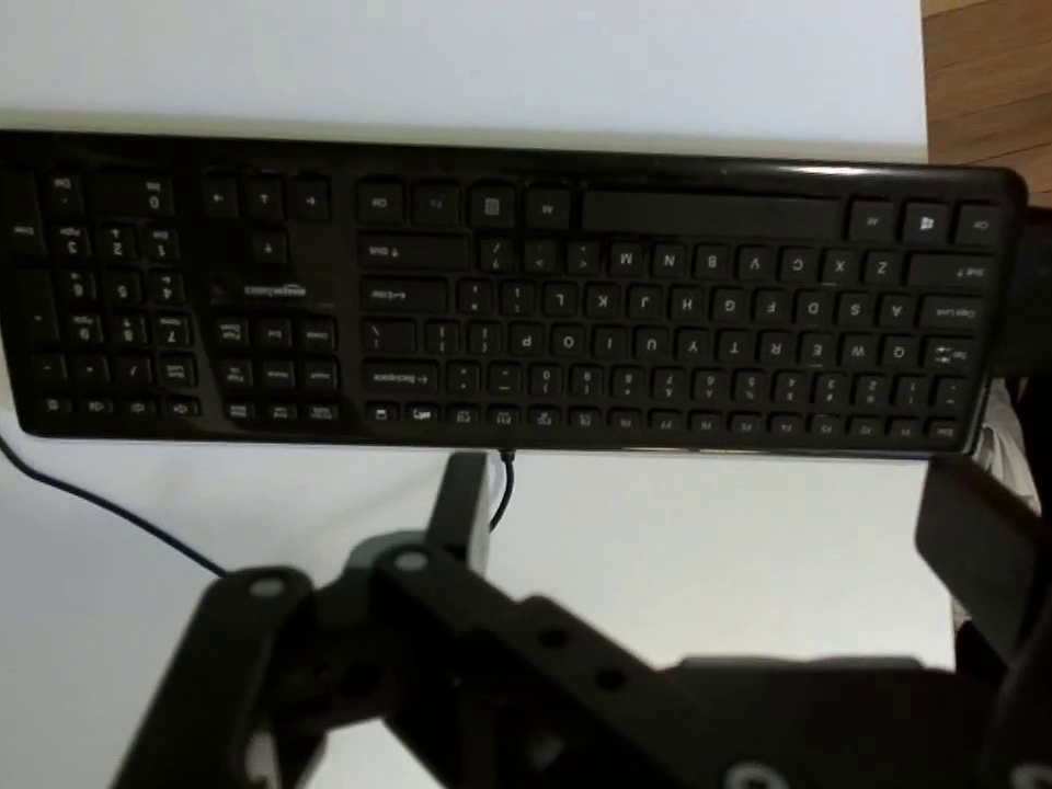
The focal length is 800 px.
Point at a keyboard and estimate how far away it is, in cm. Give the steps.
Position in the image: (262, 288)
Endpoints: (490, 446), (500, 149)
Size in the image = sqrt((500 - 490)**2 + (446 - 149)**2) = 297 px
Real size ~ 13.5 cm
Depth = focal length * real size / size in the image = 800 * 13.5 / 297 = 36.4 cm
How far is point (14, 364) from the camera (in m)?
0.365
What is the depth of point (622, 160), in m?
0.341
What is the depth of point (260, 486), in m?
0.416
